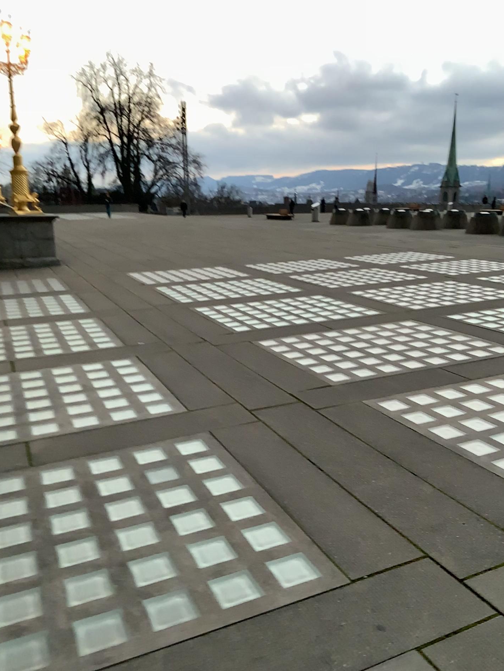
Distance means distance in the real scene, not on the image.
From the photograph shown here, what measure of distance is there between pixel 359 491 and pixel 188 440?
1207 mm

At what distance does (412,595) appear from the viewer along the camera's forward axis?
225 cm

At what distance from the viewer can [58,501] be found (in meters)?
2.96

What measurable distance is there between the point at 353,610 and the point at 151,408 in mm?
2443

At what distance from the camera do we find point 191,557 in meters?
2.54

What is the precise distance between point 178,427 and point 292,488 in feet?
3.73

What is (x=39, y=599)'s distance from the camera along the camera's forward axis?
2.26 meters

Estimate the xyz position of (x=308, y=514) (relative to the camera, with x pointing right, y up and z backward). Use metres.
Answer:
(0.28, -0.89, -2.82)

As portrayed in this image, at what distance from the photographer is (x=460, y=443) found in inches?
142

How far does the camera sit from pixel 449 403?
168 inches

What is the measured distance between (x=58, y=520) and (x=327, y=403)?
86.7 inches

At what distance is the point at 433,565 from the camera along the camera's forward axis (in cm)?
242

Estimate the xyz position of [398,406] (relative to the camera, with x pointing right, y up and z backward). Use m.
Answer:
(1.09, -0.53, -4.24)

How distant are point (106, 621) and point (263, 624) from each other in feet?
2.00

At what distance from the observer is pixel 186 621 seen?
2152 millimetres

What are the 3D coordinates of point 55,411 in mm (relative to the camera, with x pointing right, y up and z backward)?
(-1447, -563, -4196)

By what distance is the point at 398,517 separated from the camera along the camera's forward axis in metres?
2.78

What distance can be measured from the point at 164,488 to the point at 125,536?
47 centimetres
